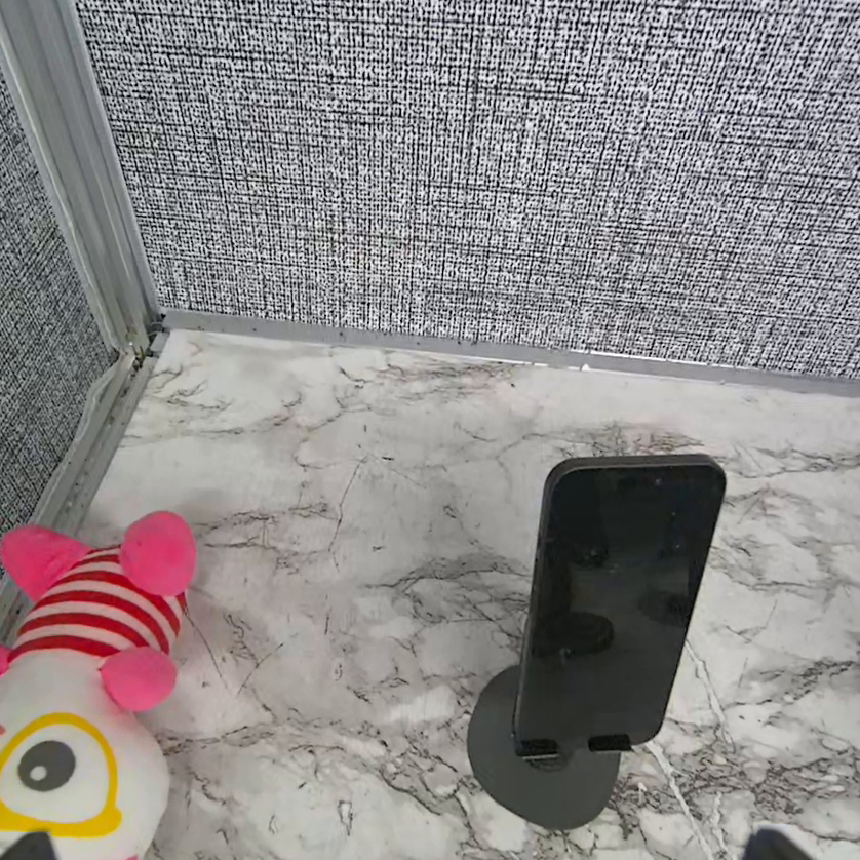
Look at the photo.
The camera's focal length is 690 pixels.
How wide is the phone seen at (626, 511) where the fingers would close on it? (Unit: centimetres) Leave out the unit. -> 7.2
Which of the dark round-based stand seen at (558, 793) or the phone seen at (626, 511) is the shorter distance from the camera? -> phone
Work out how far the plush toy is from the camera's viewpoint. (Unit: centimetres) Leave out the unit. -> 29.9
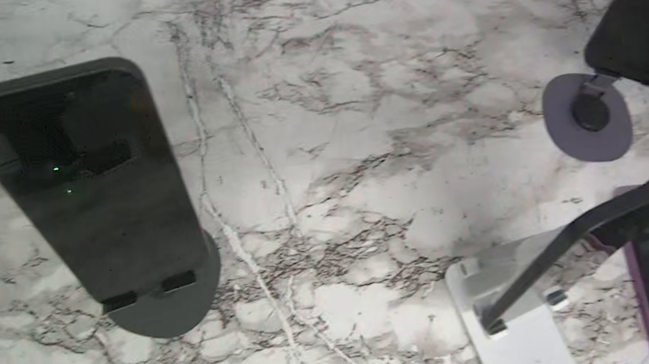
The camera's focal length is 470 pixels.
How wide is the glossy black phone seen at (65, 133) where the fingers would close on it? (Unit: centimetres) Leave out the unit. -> 7.1
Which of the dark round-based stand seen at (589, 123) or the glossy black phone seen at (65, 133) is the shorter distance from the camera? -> glossy black phone
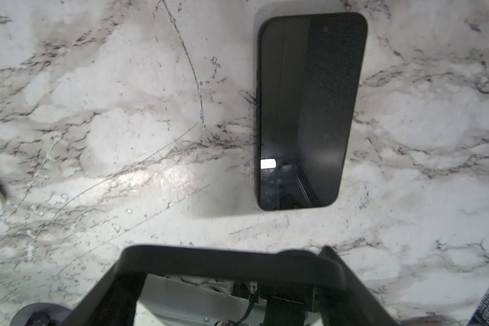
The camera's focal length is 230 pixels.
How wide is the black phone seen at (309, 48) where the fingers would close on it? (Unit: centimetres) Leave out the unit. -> 7.1
